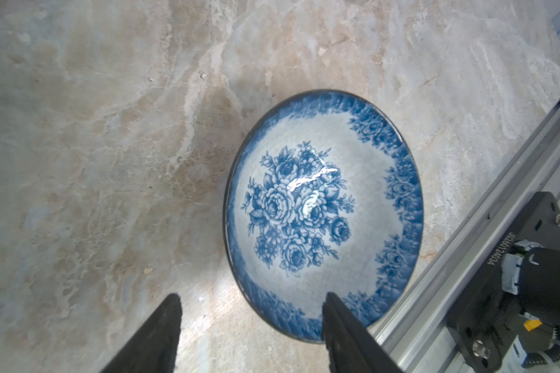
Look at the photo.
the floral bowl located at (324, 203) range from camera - 16.5 cm
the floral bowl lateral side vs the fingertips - right
